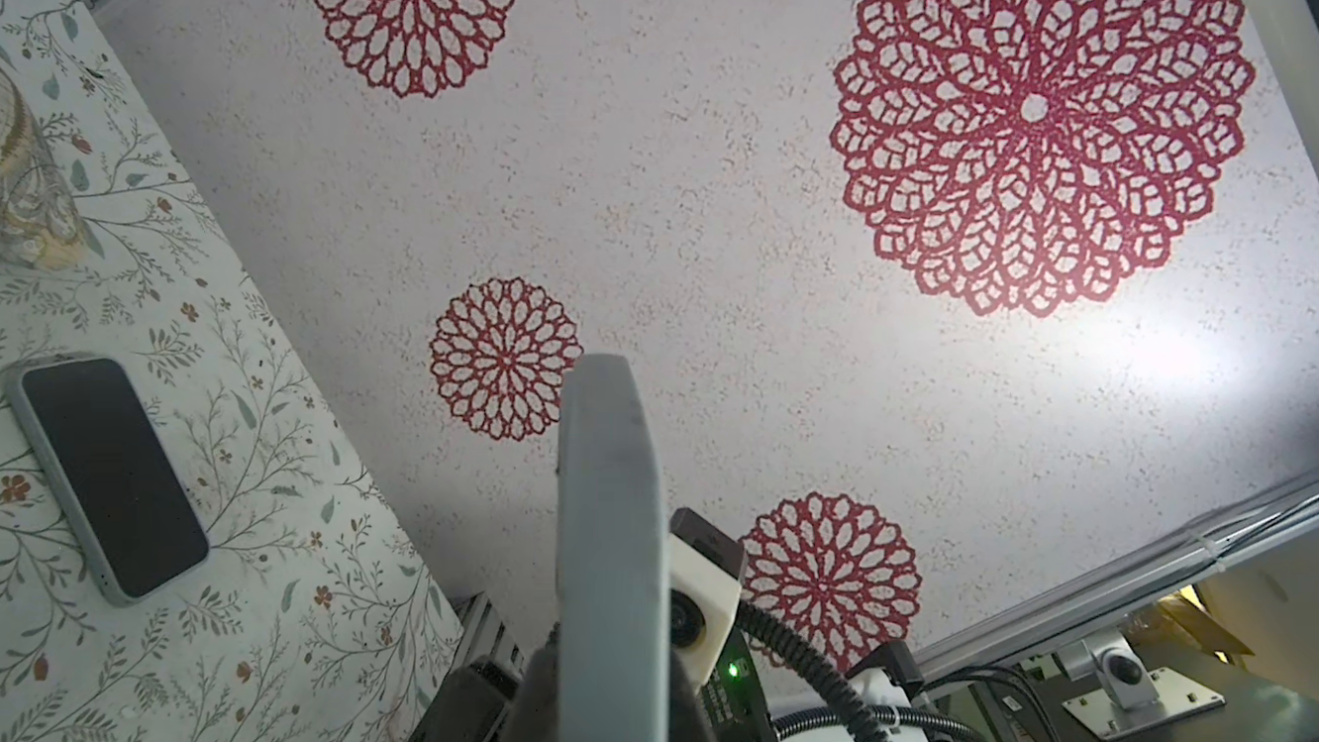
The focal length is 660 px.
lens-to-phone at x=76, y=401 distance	41.8 centimetres.
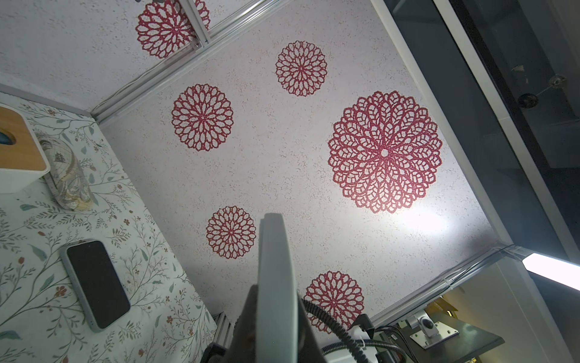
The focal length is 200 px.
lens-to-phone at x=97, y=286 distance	36.8 centimetres.
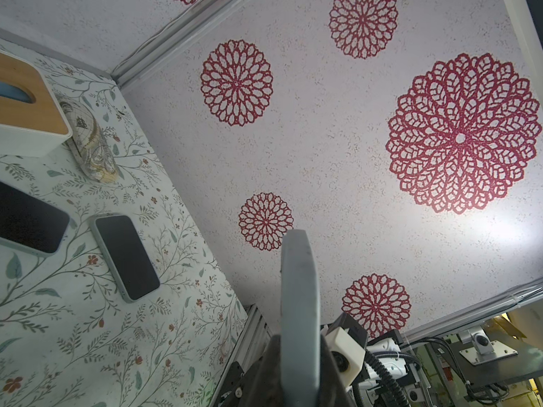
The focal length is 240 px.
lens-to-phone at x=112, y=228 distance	42.0 centimetres.
